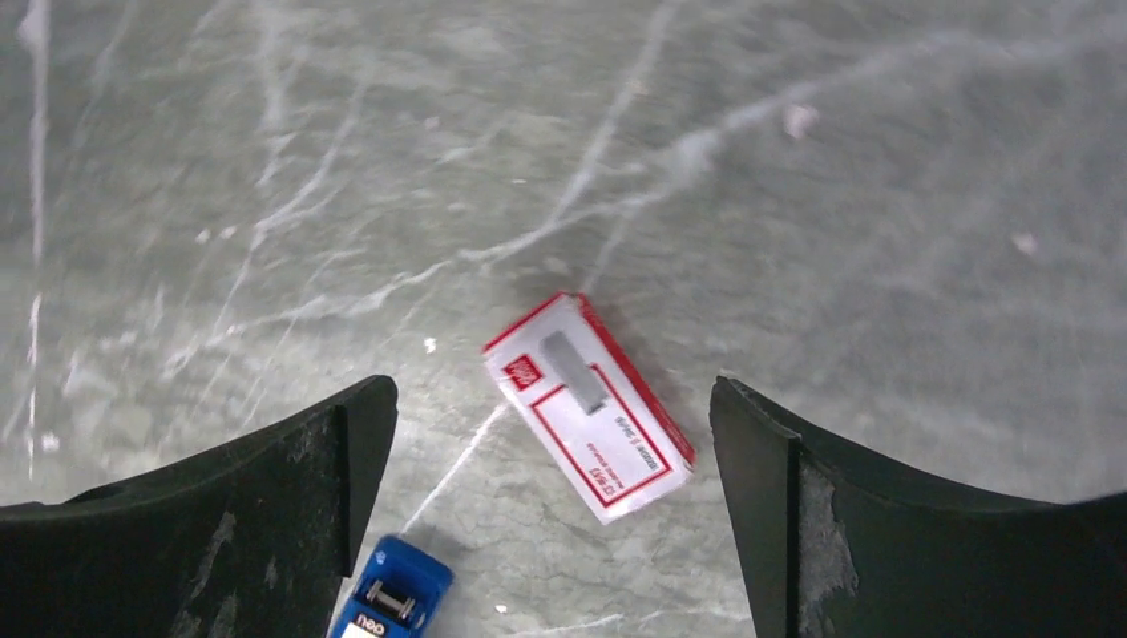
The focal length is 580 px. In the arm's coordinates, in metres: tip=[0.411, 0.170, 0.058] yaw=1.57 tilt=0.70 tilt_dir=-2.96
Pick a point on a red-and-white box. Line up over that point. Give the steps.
Red-and-white box: pixel (577, 391)
Going straight down, the gripper lands at: (573, 353)
Gap right in the picture ≈ 0.002 m
Gap up in the picture ≈ -0.012 m
Picture right, in the arm's axes = (cos(yaw), sin(yaw)) = (cos(1.57), sin(1.57)) = (0.001, 1.000)
Picture up, in the arm's axes = (-sin(yaw), cos(yaw)) = (-1.000, 0.001)
Move = gap right * picture right + gap up * picture up = 0.002 * (0.001, 1.000) + (-0.012) * (-1.000, 0.001) = (0.012, 0.002) m
Target = tip + move = (0.411, 0.170) + (0.012, 0.002) = (0.423, 0.172) m
Distance to move = sqrt(0.012^2 + 0.002^2) = 0.012 m
Already lined up (within 0.02 m)? 0.012 < 0.02, so yes
